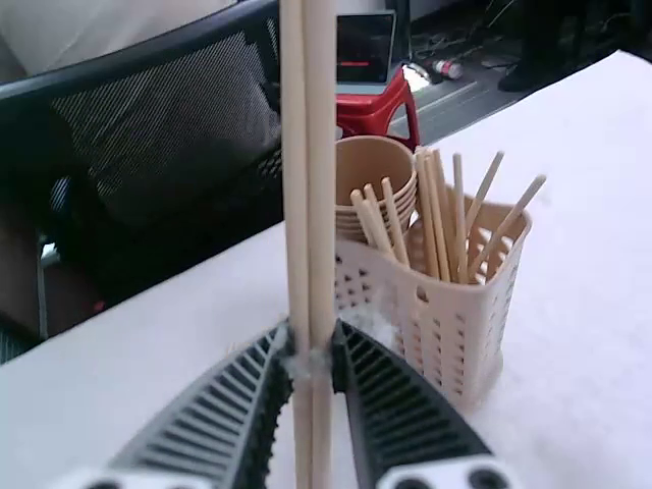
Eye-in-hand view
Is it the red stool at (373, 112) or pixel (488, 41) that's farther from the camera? pixel (488, 41)
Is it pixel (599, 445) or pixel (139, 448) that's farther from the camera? pixel (599, 445)
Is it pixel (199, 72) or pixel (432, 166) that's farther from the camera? pixel (199, 72)
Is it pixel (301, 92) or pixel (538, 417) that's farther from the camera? pixel (538, 417)
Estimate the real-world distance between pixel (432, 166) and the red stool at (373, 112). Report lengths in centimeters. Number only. 95.0
